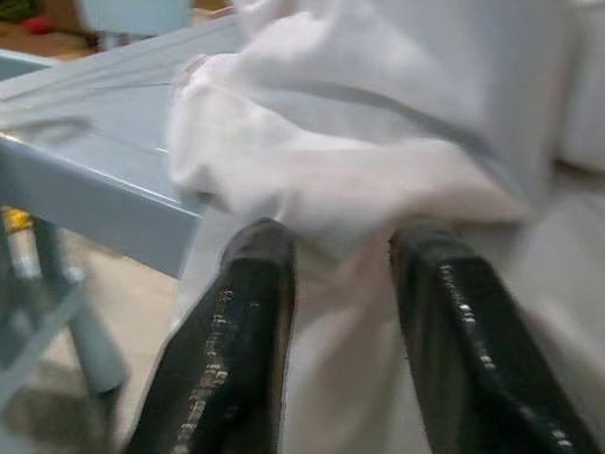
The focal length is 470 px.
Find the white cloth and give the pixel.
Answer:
(375, 165)

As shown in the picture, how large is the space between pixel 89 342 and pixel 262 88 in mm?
813

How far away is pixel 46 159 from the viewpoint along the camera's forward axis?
8.47 inches

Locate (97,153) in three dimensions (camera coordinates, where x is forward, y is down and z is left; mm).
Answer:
(223, -36, 99)

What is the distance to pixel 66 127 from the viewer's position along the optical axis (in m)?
0.240

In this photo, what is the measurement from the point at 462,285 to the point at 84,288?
870 mm

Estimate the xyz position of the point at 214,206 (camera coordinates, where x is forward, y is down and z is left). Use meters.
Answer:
(0.176, -0.008, 0.033)

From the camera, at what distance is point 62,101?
267 millimetres

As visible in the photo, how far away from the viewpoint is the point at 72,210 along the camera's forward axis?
216mm

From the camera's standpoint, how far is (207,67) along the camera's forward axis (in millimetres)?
249

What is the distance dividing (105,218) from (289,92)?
0.329 feet

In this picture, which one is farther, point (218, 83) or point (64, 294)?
point (64, 294)

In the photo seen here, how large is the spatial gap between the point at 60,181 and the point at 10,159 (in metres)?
0.031

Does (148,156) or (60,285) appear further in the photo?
(60,285)

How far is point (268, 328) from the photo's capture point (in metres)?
0.066

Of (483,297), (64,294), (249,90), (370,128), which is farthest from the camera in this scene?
(64,294)

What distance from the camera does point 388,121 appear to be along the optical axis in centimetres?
13.2

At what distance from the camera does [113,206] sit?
0.203 metres
